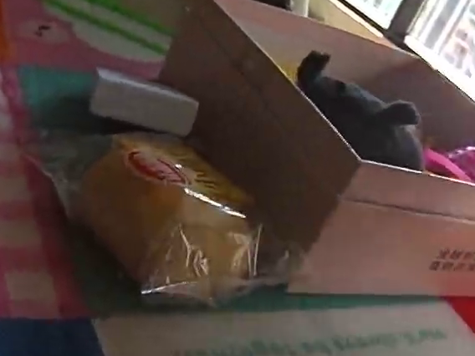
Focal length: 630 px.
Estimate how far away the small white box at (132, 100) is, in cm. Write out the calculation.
True size ≈ 4.9 cm
Opposite edges: (92, 90), (196, 117)
Size in the image = √((196 - 92)² + (117 - 90)²) = 107 px
Depth = focal length · true size / size in the image = 630 · 4.9 / 107 = 28.9 cm
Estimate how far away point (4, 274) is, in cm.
21.0
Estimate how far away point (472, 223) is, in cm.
28.5
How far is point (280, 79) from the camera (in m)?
0.28
